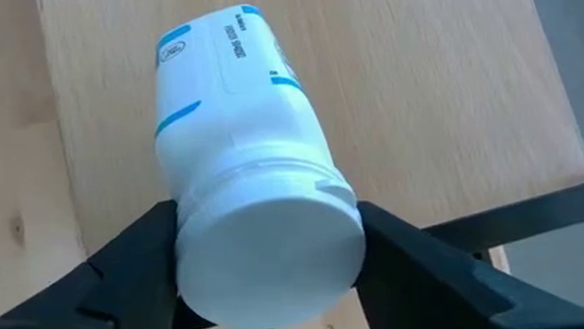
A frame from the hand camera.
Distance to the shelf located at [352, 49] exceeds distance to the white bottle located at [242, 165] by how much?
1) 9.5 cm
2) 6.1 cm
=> 1
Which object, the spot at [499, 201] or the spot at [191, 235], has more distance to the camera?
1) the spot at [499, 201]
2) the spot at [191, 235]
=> 1
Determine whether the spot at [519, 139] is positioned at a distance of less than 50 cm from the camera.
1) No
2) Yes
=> 2
